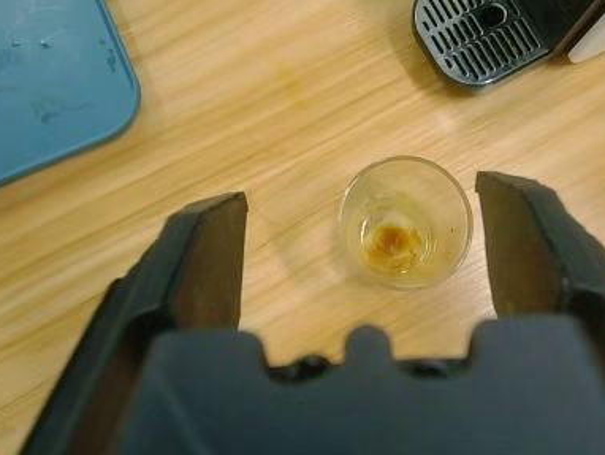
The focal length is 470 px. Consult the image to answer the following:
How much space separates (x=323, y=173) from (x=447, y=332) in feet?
0.46

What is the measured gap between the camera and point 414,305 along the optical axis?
1.032 feet

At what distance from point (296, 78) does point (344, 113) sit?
4.3cm

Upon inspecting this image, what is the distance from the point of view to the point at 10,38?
1.191 ft

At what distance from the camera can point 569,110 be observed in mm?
326

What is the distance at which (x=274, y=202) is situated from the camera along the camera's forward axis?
332 millimetres

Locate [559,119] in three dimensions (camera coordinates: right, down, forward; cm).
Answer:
(18.7, -7.9, 32.5)

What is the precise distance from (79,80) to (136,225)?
0.372 feet

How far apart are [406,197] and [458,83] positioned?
0.09m

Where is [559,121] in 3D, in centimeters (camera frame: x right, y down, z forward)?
(18.7, -7.8, 32.5)

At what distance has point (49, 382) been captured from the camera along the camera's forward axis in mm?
325

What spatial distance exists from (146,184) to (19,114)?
0.10 metres

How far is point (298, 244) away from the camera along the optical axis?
0.33 meters

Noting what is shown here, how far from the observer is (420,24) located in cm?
31.9

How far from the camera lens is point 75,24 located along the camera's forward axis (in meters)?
0.36

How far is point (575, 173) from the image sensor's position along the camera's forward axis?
31.8 cm

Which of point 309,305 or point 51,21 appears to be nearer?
point 309,305

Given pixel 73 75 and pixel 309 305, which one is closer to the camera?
pixel 309 305

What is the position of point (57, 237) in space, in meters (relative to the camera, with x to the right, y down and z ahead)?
(-0.165, 0.007, 0.340)

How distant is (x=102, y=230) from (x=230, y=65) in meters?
0.15

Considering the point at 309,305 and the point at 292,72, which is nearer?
the point at 309,305
